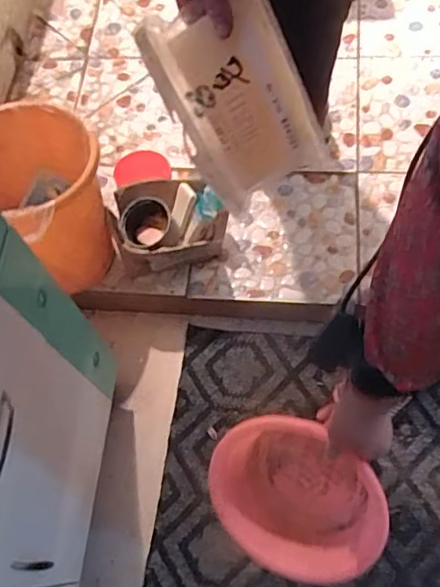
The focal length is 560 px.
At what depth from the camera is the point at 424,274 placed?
1.268 feet

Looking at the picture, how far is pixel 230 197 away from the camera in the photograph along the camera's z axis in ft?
2.293

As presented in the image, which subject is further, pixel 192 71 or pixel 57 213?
pixel 57 213

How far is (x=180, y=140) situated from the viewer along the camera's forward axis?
1.216 metres

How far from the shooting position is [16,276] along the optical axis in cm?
57.7

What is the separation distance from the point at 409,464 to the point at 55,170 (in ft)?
2.559

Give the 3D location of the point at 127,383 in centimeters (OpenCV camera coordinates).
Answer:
(-16.9, 16.5, 102.1)

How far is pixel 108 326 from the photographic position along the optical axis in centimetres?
104.3

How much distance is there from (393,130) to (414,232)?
861 mm

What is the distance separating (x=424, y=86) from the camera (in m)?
1.210

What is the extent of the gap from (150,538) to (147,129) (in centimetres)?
81.7

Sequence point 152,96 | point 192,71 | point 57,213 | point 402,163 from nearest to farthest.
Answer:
point 192,71
point 57,213
point 402,163
point 152,96

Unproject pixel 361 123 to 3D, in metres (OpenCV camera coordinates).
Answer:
(0.294, -0.351, 1.185)

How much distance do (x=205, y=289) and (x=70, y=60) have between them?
678 mm

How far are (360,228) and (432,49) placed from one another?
48.3 cm

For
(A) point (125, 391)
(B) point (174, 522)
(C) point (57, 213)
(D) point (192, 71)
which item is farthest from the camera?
(A) point (125, 391)

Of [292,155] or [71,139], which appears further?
[71,139]

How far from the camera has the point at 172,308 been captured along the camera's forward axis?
3.504 feet

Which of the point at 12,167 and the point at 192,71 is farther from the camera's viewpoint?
the point at 12,167

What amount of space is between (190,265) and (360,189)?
14.62 inches

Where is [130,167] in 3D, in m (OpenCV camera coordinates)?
(-0.165, -0.231, 1.067)

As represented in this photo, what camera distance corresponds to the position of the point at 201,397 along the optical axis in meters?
1.004

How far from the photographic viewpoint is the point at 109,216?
990mm
